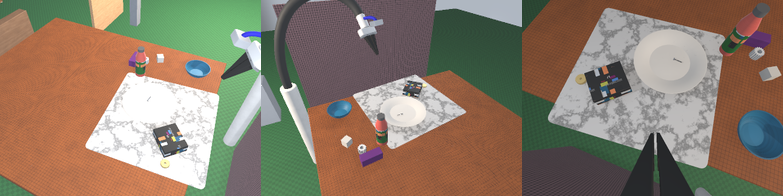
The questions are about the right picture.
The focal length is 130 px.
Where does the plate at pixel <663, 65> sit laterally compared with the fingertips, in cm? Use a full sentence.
The lateral shift required before the jaws line up with the plate at pixel <663, 65> is 3.0 cm to the right.
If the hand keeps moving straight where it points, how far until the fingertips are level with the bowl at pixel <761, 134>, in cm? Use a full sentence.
The gripper's remaining advance to be level with the bowl at pixel <761, 134> is 18.8 cm.
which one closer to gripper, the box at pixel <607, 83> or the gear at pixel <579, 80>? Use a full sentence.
Of the box at pixel <607, 83> and the gear at pixel <579, 80>, the one closer to the gripper's fingertips is the box.
